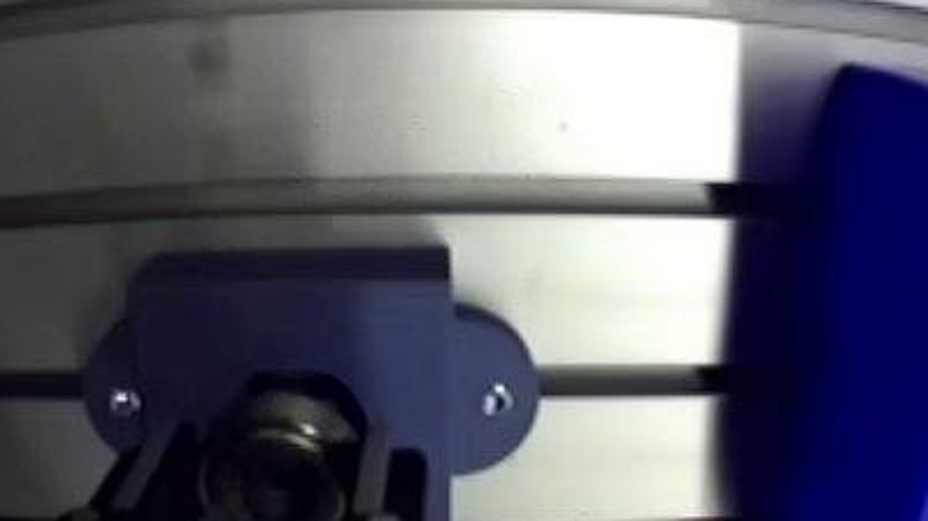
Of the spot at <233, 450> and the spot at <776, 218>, the spot at <776, 218> is lower.
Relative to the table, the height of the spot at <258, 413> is 6 cm.
